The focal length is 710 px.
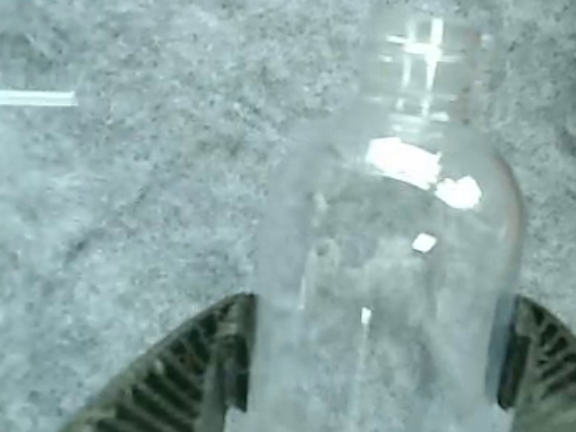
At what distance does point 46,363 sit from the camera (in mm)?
162

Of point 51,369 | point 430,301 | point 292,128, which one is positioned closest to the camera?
point 430,301

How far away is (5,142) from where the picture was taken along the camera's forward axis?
0.595 feet

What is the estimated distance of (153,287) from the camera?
0.169 metres

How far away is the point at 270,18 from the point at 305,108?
30 mm

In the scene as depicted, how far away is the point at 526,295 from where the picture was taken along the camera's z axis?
0.554ft

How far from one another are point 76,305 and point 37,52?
69 mm

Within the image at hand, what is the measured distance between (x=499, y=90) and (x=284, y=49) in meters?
0.060

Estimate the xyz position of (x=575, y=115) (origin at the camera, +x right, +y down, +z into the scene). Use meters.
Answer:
(0.078, -0.027, 0.187)

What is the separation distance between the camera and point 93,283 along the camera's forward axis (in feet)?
0.554

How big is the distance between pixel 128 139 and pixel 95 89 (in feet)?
0.056

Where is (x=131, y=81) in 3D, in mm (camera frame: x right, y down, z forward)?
(-41, -35, 188)

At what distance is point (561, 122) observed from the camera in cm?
18.7

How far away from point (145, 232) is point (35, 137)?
38 mm

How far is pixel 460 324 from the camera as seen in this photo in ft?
0.398

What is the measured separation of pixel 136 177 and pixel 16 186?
0.028 metres

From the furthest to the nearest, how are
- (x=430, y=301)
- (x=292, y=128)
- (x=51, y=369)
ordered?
(x=292, y=128), (x=51, y=369), (x=430, y=301)

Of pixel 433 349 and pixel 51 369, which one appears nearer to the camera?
pixel 433 349

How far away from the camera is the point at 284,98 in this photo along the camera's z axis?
0.188 meters

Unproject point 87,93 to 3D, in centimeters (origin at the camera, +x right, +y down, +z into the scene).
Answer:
(-5.1, -3.2, 18.6)

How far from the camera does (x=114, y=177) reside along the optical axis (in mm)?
178

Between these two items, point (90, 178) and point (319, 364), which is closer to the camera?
point (319, 364)
